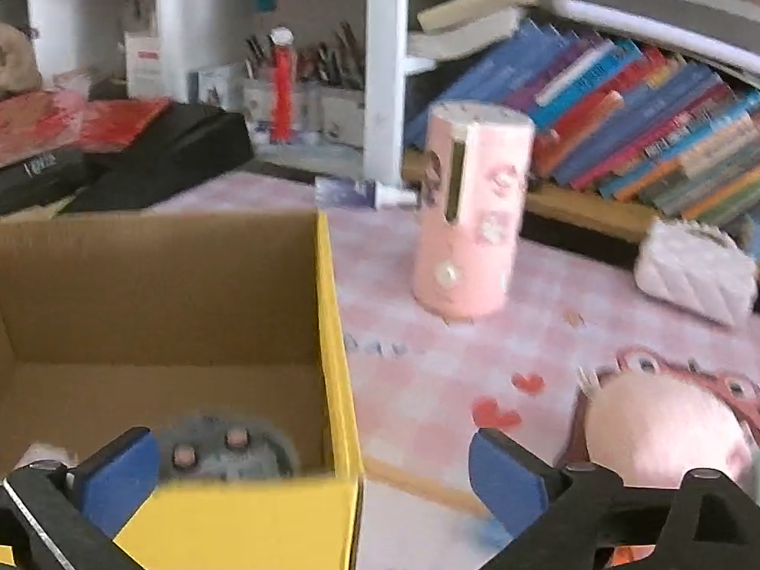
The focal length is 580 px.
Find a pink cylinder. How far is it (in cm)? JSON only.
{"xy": [478, 147], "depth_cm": 38.5}
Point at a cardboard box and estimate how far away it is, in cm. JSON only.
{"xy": [72, 331], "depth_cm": 38.7}
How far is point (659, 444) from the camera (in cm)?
25.3
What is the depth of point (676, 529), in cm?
6.4
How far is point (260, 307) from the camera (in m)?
0.380
